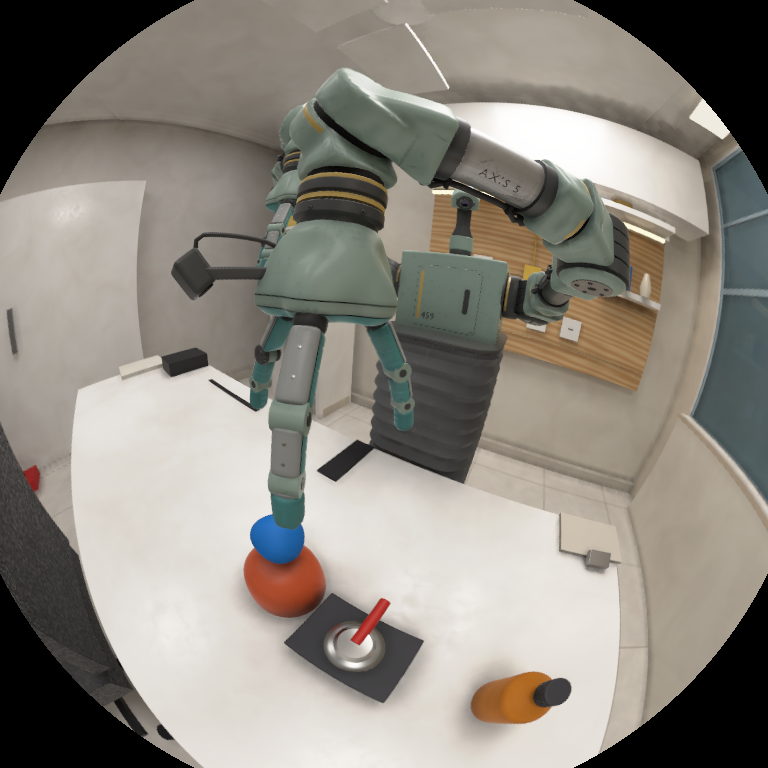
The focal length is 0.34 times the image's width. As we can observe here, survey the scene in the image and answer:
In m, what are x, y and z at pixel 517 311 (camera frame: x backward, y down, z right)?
(-0.542, -0.173, 0.318)

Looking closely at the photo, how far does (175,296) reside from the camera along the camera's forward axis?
1844 mm

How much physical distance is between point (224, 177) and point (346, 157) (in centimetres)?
310.6

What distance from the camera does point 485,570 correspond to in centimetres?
35.6

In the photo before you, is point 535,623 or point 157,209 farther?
point 157,209

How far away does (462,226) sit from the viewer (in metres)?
0.56

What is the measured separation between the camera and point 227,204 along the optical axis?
1.93m

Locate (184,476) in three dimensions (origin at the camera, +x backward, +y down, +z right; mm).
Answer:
(-462, 222, -478)

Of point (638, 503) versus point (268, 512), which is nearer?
point (268, 512)

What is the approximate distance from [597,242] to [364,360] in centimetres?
234.3

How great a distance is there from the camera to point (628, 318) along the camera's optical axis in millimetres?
1158

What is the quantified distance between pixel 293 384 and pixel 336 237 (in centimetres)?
7.9

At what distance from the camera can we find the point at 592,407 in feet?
4.98

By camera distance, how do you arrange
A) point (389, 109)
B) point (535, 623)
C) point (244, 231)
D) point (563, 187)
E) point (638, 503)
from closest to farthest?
point (389, 109) → point (563, 187) → point (535, 623) → point (638, 503) → point (244, 231)

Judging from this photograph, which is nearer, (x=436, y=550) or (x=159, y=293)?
(x=436, y=550)

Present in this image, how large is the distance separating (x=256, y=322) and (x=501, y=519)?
3.18 metres

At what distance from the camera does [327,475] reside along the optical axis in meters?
0.56

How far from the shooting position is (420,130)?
0.10 m

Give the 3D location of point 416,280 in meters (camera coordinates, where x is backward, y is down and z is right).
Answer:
(-0.623, -0.266, 0.083)

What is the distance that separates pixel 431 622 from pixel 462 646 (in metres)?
0.07

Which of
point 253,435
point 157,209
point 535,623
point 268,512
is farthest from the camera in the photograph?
point 157,209

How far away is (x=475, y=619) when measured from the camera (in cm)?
26.6

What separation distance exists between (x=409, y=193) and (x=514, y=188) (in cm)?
216.4
